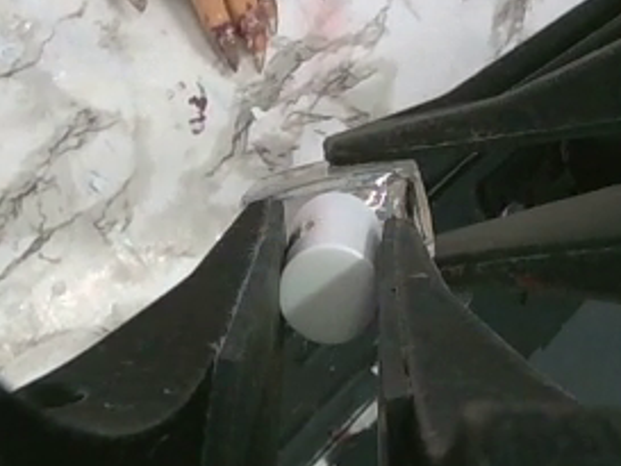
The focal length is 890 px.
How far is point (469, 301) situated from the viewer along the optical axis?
53.7cm

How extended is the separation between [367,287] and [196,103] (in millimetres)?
319

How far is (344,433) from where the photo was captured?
48.0 centimetres

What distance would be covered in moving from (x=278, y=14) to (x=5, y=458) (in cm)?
44.4

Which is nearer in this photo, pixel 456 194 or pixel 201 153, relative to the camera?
pixel 201 153

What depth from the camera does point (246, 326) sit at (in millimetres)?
95

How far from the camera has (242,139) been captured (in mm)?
452

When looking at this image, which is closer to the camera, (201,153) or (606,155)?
(201,153)

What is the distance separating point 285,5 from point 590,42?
0.999ft

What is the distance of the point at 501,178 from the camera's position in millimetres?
558

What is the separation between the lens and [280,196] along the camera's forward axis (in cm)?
15.9

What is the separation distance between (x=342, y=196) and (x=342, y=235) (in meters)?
0.015

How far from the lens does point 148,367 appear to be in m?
0.085

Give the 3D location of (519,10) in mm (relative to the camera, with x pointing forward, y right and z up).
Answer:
(585, 142, 151)

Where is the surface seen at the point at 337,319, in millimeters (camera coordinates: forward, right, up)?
(136, 4, -13)

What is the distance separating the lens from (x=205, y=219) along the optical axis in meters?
0.438

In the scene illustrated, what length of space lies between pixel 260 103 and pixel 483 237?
0.989 feet

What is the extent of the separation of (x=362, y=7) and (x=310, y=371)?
8.06 inches

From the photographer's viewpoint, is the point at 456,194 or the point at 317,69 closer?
the point at 317,69

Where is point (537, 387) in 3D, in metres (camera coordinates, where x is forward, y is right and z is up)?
(0.080, 0.020, -0.014)

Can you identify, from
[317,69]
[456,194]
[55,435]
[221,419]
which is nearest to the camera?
[55,435]

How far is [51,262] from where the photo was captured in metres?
0.393

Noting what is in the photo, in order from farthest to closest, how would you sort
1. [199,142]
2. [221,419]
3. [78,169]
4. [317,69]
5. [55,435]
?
[317,69]
[199,142]
[78,169]
[221,419]
[55,435]
